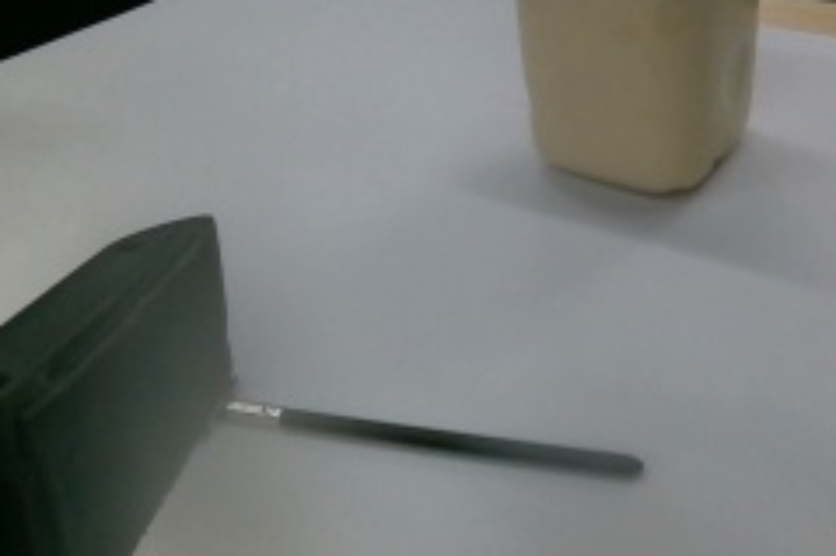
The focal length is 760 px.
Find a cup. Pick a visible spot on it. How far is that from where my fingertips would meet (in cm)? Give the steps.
Where the fingertips would meet: at (566, 238), depth ≈ 11.2 cm
Cup: at (638, 1), depth ≈ 27.3 cm
Ahead = object depth - fingertip depth = 27.3 - 11.2 = 16.1 cm
Right of the fingertips ≈ 3.9 cm
Down from the fingertips ≈ -7.5 cm
Distance = √(ahead² + right² + down²) = √(16.1² + 3.9² + (-7.5)²) = 18.2 cm
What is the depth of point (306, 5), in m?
0.579
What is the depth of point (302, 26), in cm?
54.7
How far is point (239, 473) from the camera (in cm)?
23.3
